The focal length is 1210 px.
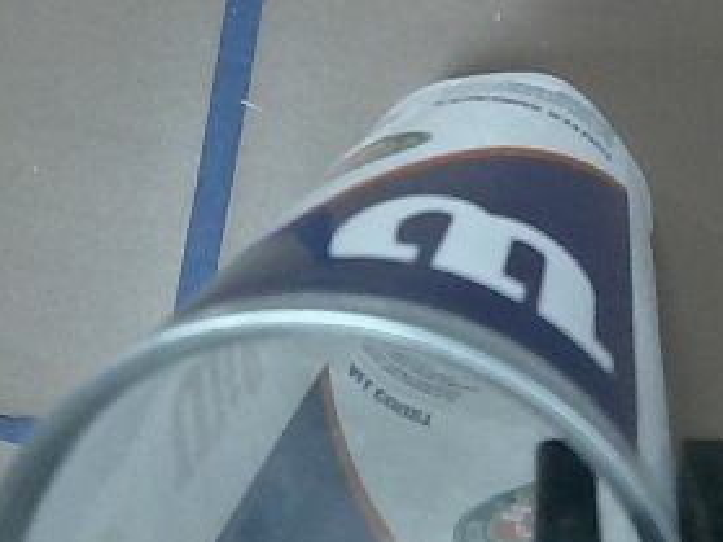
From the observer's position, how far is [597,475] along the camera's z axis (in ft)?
0.47

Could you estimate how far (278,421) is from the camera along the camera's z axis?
0.21 meters

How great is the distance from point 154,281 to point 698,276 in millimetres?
152

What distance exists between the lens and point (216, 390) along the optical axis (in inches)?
7.81

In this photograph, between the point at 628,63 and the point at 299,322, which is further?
the point at 628,63

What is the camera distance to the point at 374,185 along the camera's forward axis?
7.26 inches

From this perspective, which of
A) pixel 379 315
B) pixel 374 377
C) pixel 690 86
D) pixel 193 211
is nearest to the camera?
pixel 379 315

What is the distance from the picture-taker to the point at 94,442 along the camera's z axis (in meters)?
0.17

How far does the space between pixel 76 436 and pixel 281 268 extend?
0.03 m

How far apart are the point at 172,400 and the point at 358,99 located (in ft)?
0.52

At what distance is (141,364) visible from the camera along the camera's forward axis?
0.15 m

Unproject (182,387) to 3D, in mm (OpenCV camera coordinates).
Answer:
(-26, 17, 189)

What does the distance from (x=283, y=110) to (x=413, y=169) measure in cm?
15.0

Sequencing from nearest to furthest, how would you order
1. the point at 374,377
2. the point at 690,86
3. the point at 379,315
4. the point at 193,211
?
1. the point at 379,315
2. the point at 374,377
3. the point at 690,86
4. the point at 193,211

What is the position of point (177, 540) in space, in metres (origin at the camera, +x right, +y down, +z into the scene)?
(-0.026, 0.039, 0.182)

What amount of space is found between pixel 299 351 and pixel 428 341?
9.1 cm

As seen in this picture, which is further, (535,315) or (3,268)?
(3,268)

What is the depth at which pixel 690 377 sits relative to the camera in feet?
1.06

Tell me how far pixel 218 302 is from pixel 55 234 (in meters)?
0.22

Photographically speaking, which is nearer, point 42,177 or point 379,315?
point 379,315

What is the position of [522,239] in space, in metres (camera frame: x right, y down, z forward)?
(0.022, -0.004, 0.164)

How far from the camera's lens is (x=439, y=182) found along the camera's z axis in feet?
0.59

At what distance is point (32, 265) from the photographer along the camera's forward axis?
0.36m
